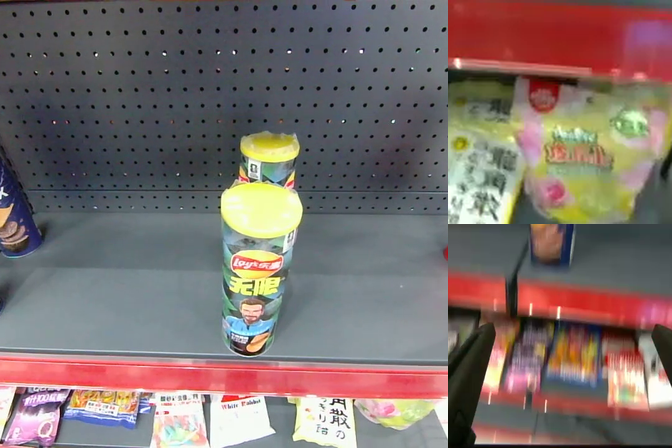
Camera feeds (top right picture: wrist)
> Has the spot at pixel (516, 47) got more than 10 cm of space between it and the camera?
yes
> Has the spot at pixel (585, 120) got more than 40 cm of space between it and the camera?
yes
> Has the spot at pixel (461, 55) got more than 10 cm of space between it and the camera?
yes
